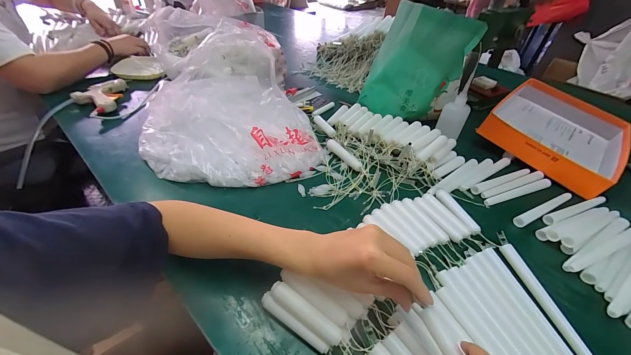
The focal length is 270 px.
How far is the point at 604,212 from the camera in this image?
1.446ft

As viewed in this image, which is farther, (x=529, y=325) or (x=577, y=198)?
(x=577, y=198)

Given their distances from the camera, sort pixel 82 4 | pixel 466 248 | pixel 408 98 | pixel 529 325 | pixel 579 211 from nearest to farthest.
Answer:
pixel 529 325
pixel 466 248
pixel 579 211
pixel 408 98
pixel 82 4

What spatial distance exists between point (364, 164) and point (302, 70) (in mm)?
517

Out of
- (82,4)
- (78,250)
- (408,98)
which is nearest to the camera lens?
(78,250)

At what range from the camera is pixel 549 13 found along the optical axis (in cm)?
154.3

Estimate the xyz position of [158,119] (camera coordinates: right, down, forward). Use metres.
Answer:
(-0.317, -0.117, 0.551)

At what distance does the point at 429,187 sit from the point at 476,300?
0.200 meters

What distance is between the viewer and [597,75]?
1.620 meters

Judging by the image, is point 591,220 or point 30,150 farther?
point 30,150

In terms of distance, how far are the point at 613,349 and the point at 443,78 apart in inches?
18.42

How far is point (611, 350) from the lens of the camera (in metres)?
0.303

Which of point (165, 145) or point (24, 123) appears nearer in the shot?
point (165, 145)

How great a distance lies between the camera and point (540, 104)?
27.16 inches

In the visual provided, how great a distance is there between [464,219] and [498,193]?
115mm

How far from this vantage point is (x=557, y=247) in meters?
0.402

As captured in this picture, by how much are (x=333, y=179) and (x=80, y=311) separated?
1.234 feet

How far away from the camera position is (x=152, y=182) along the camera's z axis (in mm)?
479

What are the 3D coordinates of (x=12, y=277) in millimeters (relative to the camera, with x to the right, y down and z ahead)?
(-206, 68, 185)

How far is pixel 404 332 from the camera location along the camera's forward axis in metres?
0.282

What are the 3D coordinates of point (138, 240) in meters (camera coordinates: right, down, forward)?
(-0.178, 0.063, 0.275)

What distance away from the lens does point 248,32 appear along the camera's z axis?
504 millimetres

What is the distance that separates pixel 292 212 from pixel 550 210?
0.425 metres
